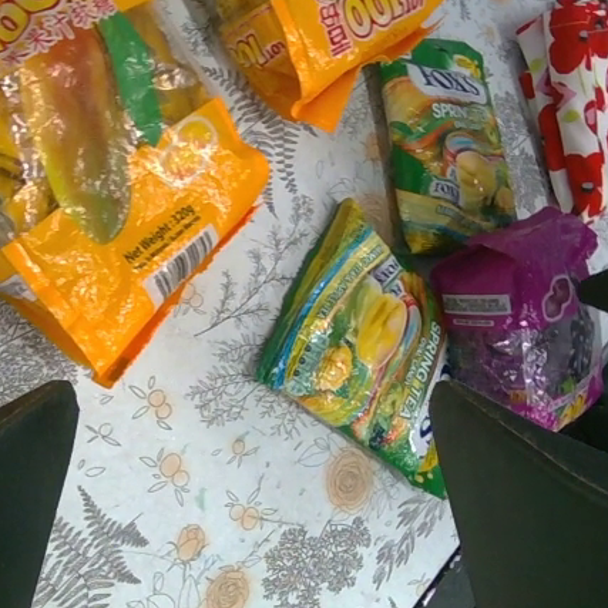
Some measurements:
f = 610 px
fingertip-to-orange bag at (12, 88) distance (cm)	15.6
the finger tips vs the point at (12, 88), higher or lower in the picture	lower
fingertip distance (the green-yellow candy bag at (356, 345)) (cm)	22.8
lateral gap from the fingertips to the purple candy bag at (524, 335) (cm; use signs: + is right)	16.5
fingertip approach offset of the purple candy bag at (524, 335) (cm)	15.3
